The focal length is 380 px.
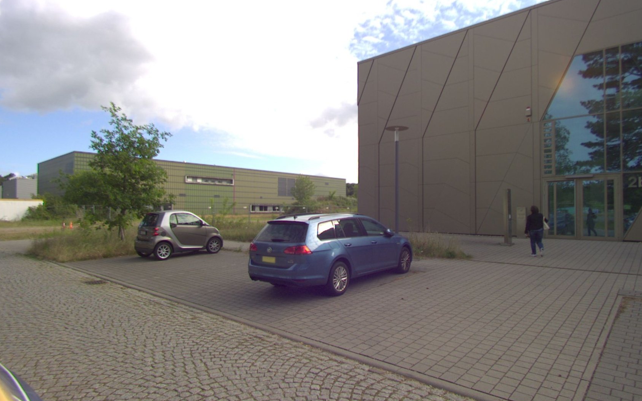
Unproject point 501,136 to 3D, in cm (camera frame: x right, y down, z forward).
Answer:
(822, -284, 1731)

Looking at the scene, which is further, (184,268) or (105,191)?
(105,191)

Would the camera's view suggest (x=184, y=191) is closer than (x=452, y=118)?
No

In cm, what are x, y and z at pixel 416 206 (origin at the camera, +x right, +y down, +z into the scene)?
(504, 31, 2008)

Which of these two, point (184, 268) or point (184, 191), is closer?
point (184, 268)

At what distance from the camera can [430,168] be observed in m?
19.6

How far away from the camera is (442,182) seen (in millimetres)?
19130

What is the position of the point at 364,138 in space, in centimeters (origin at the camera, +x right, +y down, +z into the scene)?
(257, -358, 2244)

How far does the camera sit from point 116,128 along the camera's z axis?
14591 mm

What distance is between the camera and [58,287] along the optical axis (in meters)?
8.05

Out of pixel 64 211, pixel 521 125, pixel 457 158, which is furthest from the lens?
pixel 64 211

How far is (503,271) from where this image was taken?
29.2ft

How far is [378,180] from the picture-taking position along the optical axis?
21751 millimetres

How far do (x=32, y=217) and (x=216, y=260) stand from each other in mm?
42053

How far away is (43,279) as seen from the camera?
353 inches

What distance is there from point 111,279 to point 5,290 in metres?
2.11

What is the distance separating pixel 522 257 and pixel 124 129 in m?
14.5

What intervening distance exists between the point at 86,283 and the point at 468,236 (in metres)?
15.2

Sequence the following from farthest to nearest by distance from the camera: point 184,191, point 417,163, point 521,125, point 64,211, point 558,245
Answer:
1. point 184,191
2. point 64,211
3. point 417,163
4. point 521,125
5. point 558,245

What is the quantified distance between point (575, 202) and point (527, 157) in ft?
8.57

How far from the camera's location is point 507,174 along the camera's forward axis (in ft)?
56.1

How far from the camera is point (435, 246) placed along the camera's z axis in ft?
38.9

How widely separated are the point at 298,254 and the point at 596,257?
29.9ft
